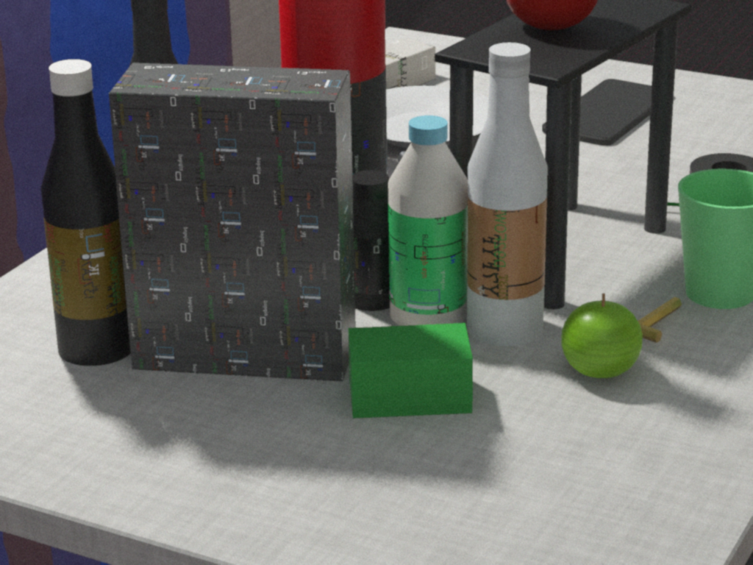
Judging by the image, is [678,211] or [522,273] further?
[678,211]

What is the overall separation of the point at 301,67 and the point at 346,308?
240 mm

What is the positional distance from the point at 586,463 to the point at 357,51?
0.422m

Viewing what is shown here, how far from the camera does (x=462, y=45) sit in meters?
1.457

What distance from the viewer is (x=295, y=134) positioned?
51.17 inches

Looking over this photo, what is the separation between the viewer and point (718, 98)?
190.7cm

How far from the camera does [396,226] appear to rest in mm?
1428

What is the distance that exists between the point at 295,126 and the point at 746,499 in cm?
40.2

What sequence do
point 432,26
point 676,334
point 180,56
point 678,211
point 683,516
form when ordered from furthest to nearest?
point 432,26, point 180,56, point 678,211, point 676,334, point 683,516

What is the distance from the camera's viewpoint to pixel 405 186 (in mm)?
1410

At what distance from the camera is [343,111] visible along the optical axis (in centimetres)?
132.3

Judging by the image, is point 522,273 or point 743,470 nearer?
point 743,470

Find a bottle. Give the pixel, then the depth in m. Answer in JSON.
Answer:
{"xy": [507, 210], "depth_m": 1.380}

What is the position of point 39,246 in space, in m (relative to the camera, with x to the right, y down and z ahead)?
(-0.361, -0.038, 1.978)

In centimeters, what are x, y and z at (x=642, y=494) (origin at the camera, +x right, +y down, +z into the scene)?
(17.9, 14.3, 123.9)

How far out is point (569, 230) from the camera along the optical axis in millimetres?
1620

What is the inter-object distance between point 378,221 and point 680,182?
0.245 metres

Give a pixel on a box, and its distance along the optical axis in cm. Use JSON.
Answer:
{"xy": [236, 218], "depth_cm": 133.6}

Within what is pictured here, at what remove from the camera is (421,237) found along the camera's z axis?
4.655 feet
